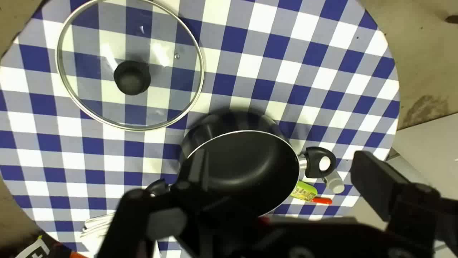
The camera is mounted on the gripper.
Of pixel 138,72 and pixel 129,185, pixel 138,72 is higher.
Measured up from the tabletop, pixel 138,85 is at 6.5cm.
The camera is 46.3cm above the tabletop.
